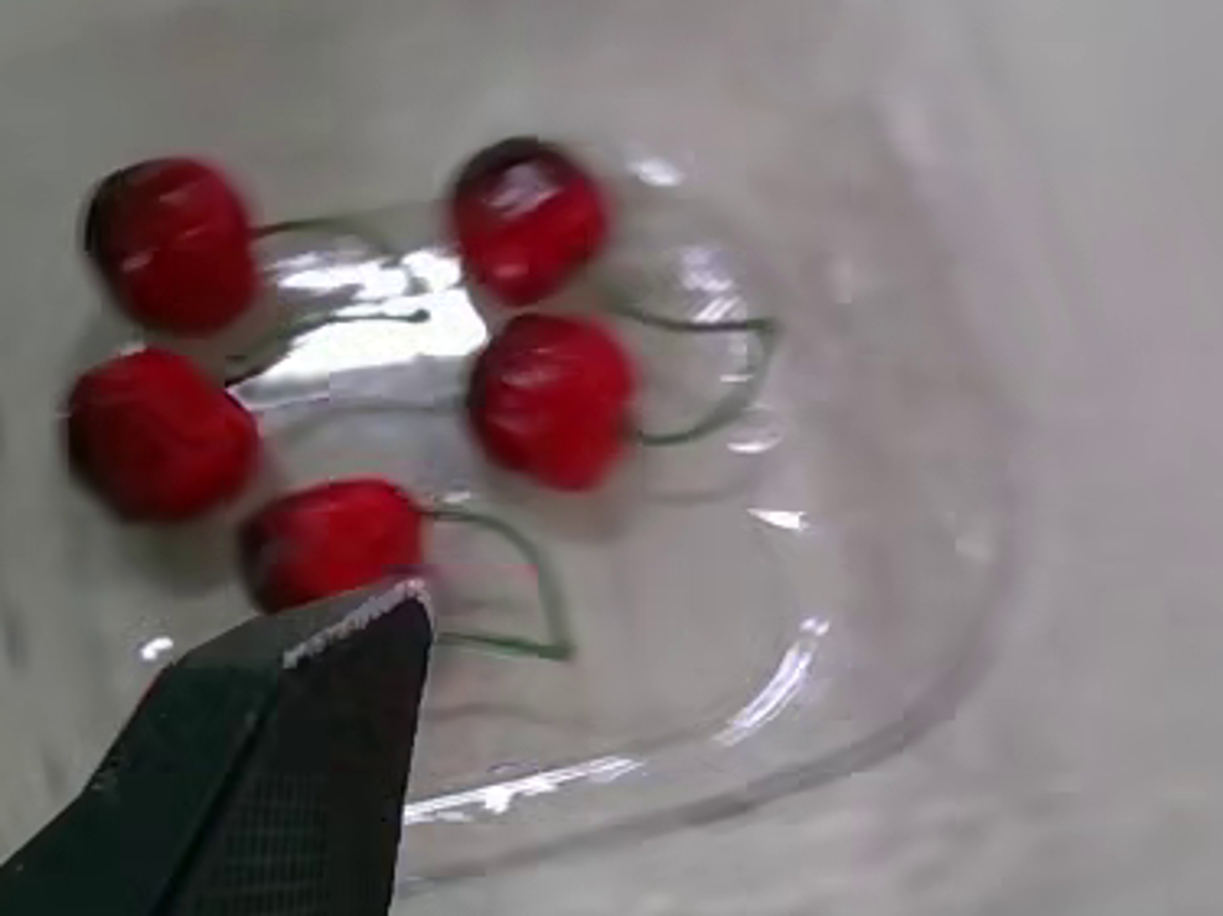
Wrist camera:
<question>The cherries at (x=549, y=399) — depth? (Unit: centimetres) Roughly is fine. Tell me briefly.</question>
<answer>The cherries at (x=549, y=399) appears at a camera distance of 23 centimetres.</answer>
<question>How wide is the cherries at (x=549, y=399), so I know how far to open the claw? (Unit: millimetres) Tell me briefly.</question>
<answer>The real width of the cherries at (x=549, y=399) is roughly 31 millimetres.</answer>
